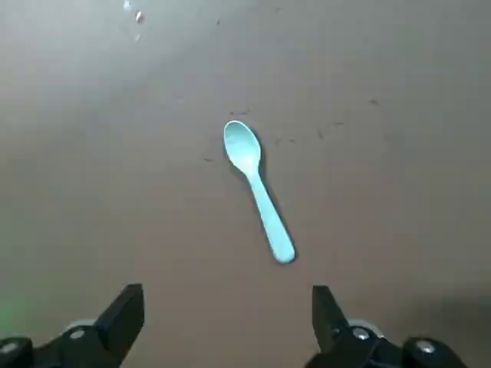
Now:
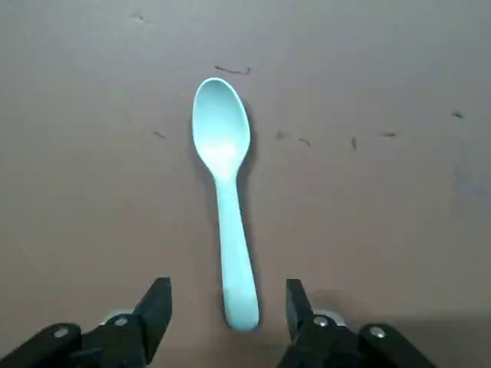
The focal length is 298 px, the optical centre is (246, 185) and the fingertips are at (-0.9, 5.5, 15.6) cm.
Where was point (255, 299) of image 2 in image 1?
[289, 239]
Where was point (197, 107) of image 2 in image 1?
[226, 139]
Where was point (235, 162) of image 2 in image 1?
[255, 164]
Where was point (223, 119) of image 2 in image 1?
[243, 142]
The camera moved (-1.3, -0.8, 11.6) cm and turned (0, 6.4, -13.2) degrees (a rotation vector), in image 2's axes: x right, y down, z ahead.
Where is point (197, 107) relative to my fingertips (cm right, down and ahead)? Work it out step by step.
Same point in image 1: (226, 139)
Lens distortion: small
Without the rotation = (226, 139) rotated by (0, -6.4, 13.2) degrees = (204, 131)
Disparity in y = 131 - 107 = 24 px
Pixels from centre = 131 - 185 = -54 px
Depth = (focal length * move down - pixels from centre * move ahead) / disparity = (298 * (-0.8) - (-54) * 11.6) / 24 = (-238.4 - (-626.4)) / 24 = 388 / 24 = 16.2 cm
Right of the camera = (x - centre x) * depth / focal length = (197 - 246) * 16.2 / 298 = -2.7 cm
Down from the camera = (y - centre y) * depth / focal length = (107 - 185) * 16.2 / 298 = -4.2 cm
From the fingertips = (right, down, depth) - fingertips = (-2.7, -4.2, 16.2) - (-0.9, 5.5, 15.6) = (-1.8, -9.7, 0.6) cm
Between the fingers? no
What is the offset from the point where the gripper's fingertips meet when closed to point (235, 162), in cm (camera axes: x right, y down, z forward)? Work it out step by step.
Same point in image 1: (255, 164)
Lens distortion: small, but there's too little parallax to triangulate reliably
Depth by eye: about 16.7 cm
Right of the camera = (x - centre x) * depth / focal length = (235 - 246) * 16.7 / 298 = -0.6 cm
Down from the camera = (y - centre y) * depth / focal length = (162 - 185) * 16.7 / 298 = -1.3 cm
From the fingertips = (right, down, depth) - fingertips = (-0.6, -1.3, 16.7) - (-0.9, 5.5, 15.6) = (0.3, -6.8, 1.1) cm
Between the fingers? no
